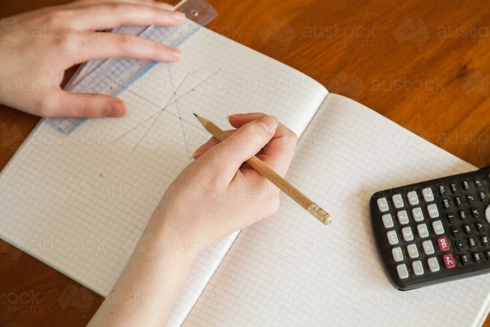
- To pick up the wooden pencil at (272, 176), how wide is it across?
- 0.8 centimetres.
